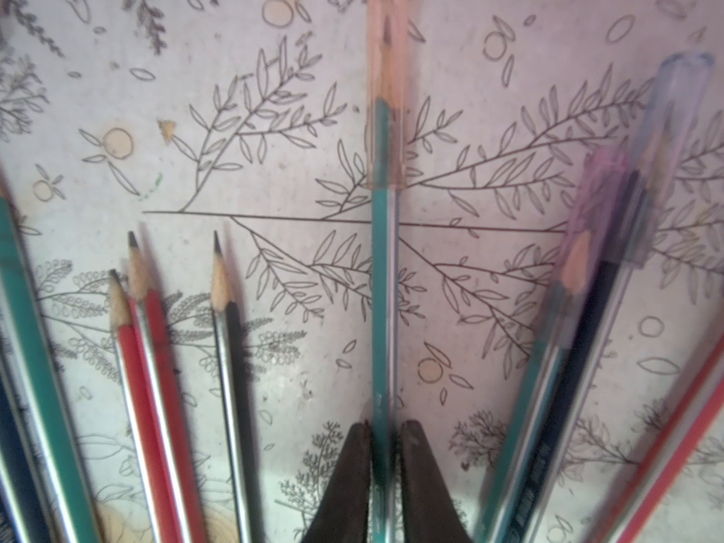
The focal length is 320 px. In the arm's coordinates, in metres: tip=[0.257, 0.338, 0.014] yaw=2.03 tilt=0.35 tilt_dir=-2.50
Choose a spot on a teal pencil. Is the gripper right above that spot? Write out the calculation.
Teal pencil: pixel (383, 280)
Where the gripper would land: (384, 446)
Offset right in the picture ≈ 0.000 m
Offset up in the picture ≈ 0.047 m
Picture right, in the arm's axes = (cos(yaw), sin(yaw)) = (cos(2.03), sin(2.03)) = (-0.443, 0.896)
Picture up, in the arm's axes = (-sin(yaw), cos(yaw)) = (-0.896, -0.443)
Move = offset right × picture right + offset up × picture up = 0.000 × (-0.443, 0.896) + 0.047 × (-0.896, -0.443) = (-0.042, -0.021) m
Target = tip + move = (0.257, 0.338) + (-0.042, -0.021) = (0.215, 0.317) m
Distance to move = √((-0.042)² + (-0.021)²) = 0.047 m
Lined up (within 0.02 m)? 0.047 ≥ 0.02, so no
